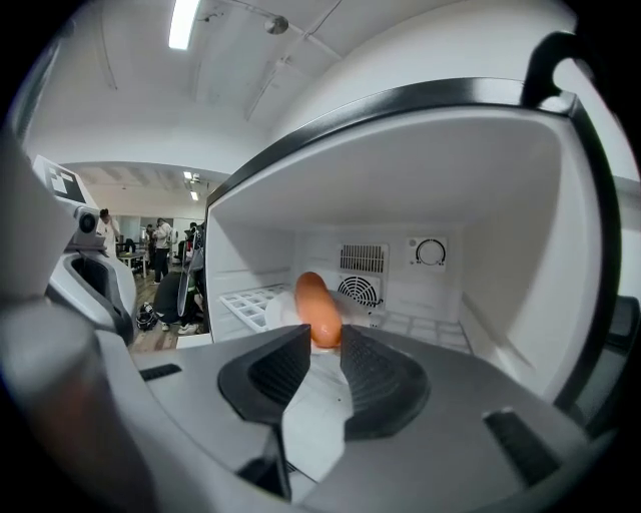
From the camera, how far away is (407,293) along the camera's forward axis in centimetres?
23.4

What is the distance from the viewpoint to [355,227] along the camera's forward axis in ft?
0.97

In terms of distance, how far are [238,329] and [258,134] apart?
301.3 cm

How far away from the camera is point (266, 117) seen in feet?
6.38

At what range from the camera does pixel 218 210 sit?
8.30 inches

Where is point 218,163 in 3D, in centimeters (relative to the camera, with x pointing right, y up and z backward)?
(-156.4, 129.9, -179.9)

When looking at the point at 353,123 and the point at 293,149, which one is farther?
the point at 293,149

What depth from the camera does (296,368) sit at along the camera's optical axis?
8.9cm

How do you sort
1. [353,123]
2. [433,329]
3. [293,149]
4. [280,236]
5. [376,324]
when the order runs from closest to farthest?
[353,123] → [293,149] → [433,329] → [376,324] → [280,236]

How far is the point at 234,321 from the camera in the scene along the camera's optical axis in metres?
0.26

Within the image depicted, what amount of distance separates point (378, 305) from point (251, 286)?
10.01 inches

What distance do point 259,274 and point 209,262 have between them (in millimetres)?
109

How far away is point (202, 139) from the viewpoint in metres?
1.56

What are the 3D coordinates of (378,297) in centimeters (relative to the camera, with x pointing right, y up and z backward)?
(9.9, -8.5, -26.2)

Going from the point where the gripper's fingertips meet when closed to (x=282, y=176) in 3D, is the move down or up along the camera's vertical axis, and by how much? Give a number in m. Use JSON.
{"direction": "up", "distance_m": 0.117}

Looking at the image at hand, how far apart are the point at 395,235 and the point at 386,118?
216 millimetres

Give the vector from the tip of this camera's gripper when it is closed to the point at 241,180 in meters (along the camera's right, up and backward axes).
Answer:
(-0.078, 0.126, -0.031)

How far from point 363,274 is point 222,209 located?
0.875 feet

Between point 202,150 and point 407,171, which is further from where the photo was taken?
point 202,150

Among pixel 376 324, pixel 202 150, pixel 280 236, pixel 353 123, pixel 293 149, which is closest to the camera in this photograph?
pixel 353 123

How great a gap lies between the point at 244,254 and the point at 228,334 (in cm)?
16.2

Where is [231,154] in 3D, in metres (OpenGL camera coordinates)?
(-1.429, 1.496, -1.901)

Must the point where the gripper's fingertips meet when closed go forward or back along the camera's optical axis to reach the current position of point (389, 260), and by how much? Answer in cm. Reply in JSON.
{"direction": "forward", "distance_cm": 14.9}

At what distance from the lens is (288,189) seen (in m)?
0.14

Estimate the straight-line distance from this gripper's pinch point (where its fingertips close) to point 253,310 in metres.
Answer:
0.15

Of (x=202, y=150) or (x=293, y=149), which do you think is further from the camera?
(x=202, y=150)

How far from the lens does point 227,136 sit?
5.882 feet
